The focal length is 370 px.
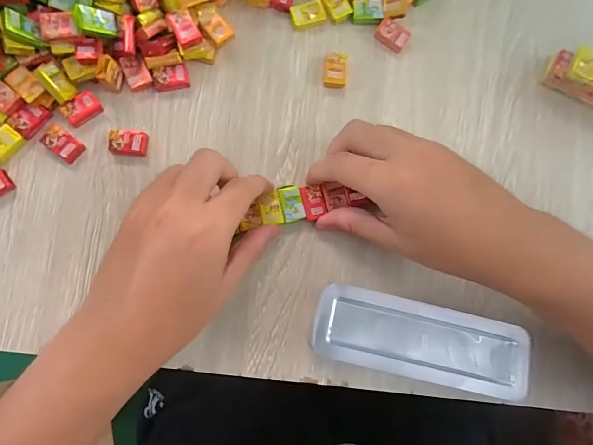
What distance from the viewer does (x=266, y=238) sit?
0.266m

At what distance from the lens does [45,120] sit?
0.905ft

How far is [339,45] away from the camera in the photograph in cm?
30.8

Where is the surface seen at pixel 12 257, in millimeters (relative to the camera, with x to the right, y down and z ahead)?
(-205, 25, 268)

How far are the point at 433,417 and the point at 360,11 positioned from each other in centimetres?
48.1

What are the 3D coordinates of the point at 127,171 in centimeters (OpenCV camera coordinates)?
(-12.7, -3.8, 28.2)

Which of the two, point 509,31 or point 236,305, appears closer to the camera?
point 236,305

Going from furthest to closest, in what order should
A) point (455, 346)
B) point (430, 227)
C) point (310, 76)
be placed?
1. point (310, 76)
2. point (455, 346)
3. point (430, 227)

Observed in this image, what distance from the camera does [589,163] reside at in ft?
1.050

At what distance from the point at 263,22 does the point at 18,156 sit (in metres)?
0.213

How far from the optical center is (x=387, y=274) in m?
0.286

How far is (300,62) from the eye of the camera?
0.303 meters

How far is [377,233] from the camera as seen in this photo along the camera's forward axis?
25.5 centimetres

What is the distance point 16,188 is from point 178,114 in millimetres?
129

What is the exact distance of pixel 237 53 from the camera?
0.298m

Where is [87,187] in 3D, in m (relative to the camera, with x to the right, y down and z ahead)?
(-0.156, -0.026, 0.278)

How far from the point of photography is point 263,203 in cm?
27.8

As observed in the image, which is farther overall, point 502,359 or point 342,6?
point 342,6

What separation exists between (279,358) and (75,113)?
0.235m

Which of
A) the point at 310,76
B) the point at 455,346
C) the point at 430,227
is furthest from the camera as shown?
the point at 310,76

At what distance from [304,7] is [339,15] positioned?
29mm

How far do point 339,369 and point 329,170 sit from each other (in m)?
0.145
